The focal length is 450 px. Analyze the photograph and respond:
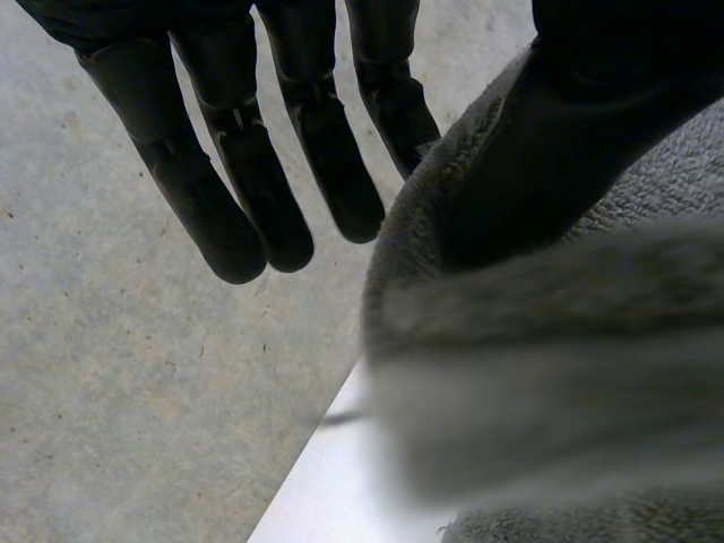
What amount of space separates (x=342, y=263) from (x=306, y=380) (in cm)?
14.5

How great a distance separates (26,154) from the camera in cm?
43.5

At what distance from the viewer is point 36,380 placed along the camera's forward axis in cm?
40.6

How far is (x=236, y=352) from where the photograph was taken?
1.566 ft

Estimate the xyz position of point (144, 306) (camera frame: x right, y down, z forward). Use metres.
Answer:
(-0.223, 0.031, 0.451)

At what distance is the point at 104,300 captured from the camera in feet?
1.437

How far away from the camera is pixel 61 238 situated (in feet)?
1.422

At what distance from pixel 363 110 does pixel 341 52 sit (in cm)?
8.4

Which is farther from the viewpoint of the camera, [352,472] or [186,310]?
[186,310]

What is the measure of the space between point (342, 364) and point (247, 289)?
14.0cm

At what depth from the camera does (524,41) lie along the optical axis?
73.9cm

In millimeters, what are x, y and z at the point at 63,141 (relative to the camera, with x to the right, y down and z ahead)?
(-305, -136, 449)

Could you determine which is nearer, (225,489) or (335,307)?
(225,489)

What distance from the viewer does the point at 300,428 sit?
48.8 cm

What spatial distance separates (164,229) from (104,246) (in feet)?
0.195

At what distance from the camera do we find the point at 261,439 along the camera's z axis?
47.2 cm

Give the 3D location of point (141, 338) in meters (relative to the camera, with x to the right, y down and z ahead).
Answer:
(-0.223, 0.064, 0.445)

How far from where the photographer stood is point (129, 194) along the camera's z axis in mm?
464

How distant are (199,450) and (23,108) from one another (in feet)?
1.271

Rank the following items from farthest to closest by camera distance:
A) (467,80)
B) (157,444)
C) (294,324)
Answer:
(467,80), (294,324), (157,444)

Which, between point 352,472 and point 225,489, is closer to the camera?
point 352,472

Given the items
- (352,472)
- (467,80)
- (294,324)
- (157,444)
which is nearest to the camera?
(352,472)

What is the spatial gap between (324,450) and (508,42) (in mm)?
683
